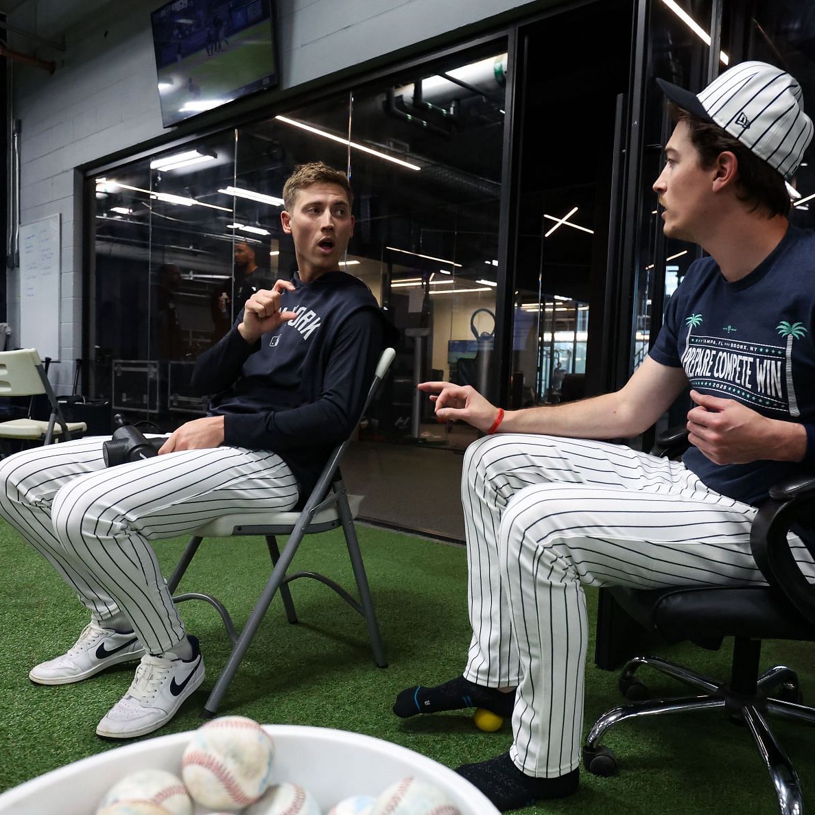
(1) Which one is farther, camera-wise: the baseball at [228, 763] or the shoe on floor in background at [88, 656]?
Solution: The shoe on floor in background
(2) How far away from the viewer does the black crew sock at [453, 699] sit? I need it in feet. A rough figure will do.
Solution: 5 ft
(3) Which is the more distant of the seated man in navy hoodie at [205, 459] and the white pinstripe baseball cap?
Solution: The seated man in navy hoodie
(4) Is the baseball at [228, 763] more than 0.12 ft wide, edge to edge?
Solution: Yes
